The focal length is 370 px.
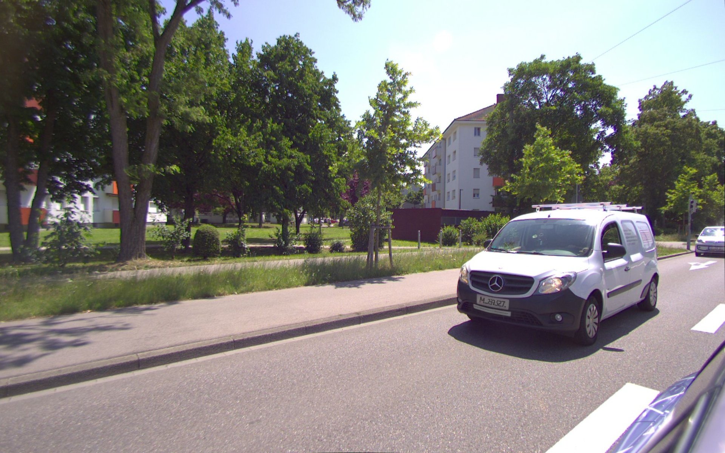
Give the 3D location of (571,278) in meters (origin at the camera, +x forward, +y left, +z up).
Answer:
(4.65, -2.65, -0.66)

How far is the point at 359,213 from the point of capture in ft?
56.1

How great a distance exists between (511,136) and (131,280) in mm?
25399

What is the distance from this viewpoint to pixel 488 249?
20.2 ft

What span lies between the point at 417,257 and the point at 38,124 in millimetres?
13274

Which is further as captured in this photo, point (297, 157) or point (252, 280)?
point (297, 157)

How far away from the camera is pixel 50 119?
1263cm

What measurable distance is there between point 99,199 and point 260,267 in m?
33.8

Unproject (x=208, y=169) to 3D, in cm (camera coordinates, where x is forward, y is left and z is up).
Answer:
(1800, 715, 242)

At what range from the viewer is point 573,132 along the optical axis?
990 inches

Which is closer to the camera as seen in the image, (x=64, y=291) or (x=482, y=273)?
(x=482, y=273)

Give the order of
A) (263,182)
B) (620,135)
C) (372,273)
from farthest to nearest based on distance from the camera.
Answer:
(620,135)
(263,182)
(372,273)

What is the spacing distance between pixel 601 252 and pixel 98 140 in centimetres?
1541

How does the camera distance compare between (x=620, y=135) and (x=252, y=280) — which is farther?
(x=620, y=135)

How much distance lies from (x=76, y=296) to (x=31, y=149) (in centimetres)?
929

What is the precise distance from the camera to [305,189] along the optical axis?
56.5ft

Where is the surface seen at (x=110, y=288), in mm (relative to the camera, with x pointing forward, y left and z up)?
(6415, 4228, -1101)

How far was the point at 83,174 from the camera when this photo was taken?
16172mm

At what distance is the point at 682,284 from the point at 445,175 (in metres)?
49.9

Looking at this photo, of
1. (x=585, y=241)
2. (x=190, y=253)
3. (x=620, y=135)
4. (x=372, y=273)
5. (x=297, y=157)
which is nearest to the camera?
(x=585, y=241)

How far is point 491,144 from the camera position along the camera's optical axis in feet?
95.5

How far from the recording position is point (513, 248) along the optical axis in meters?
5.80

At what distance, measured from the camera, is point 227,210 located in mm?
29989
